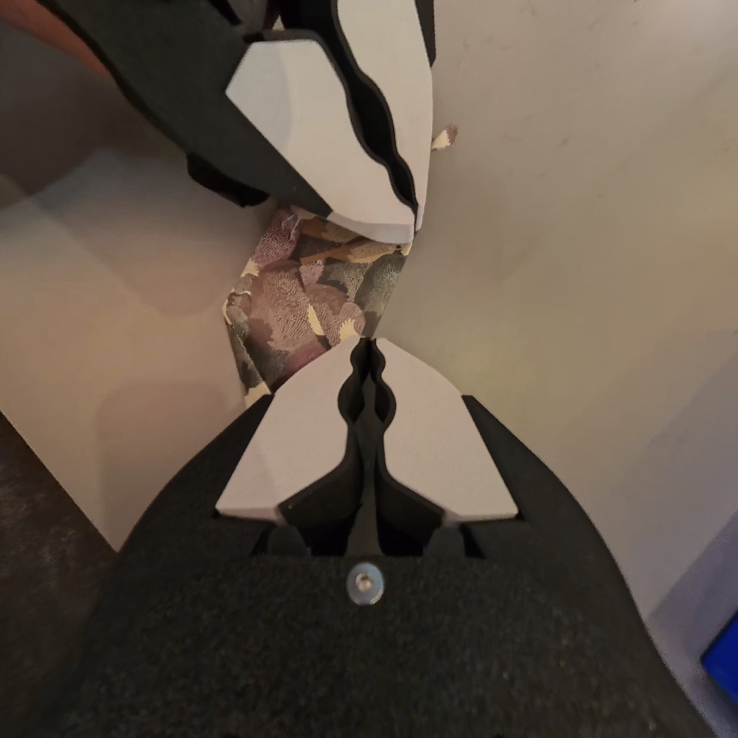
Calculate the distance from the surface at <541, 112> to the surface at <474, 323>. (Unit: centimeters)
12.1
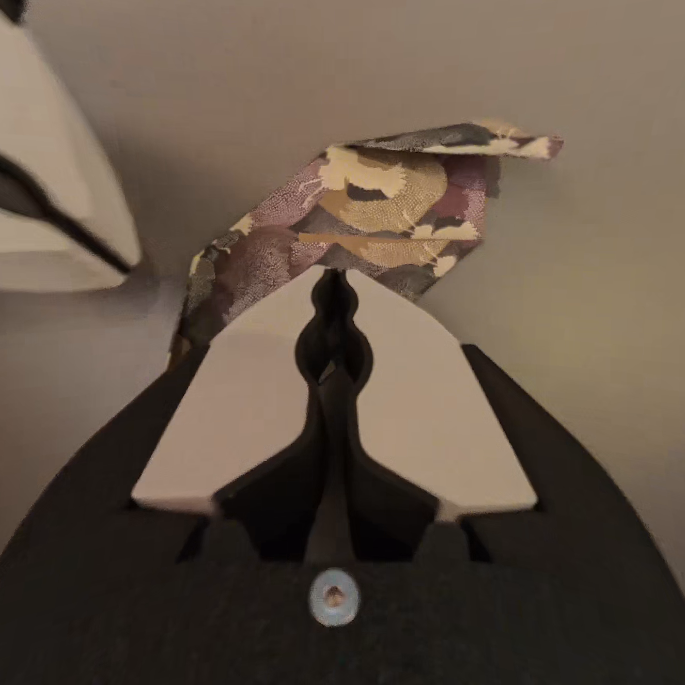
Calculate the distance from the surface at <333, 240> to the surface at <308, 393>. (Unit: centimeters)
8.0
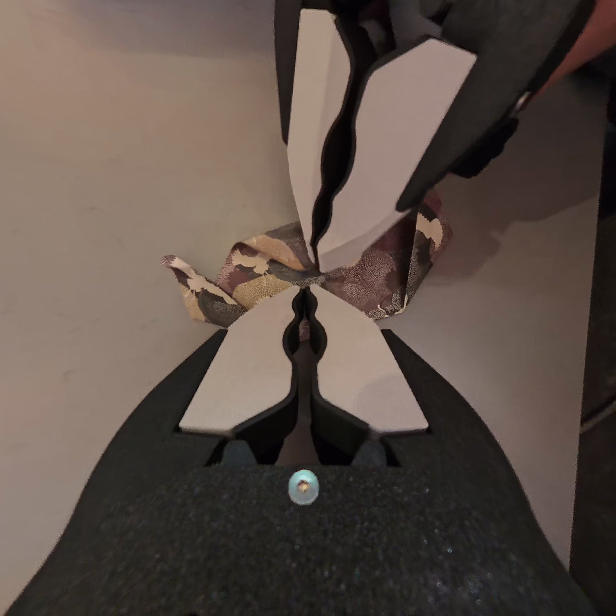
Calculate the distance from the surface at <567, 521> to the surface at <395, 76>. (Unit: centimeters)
20.8
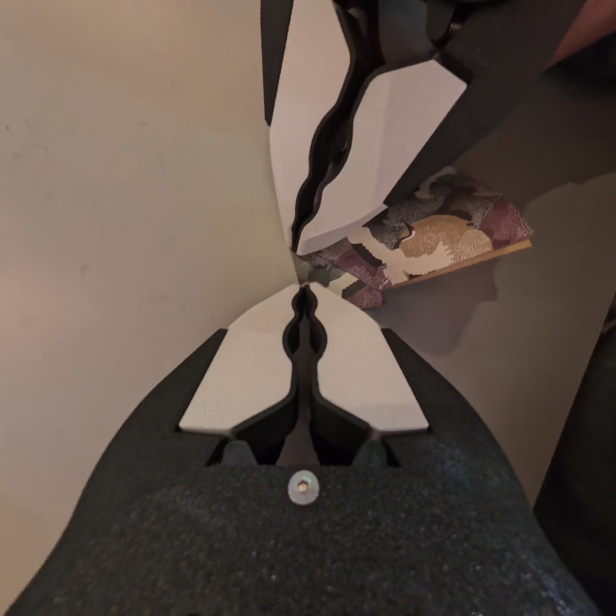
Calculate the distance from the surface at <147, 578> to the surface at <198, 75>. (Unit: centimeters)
23.7
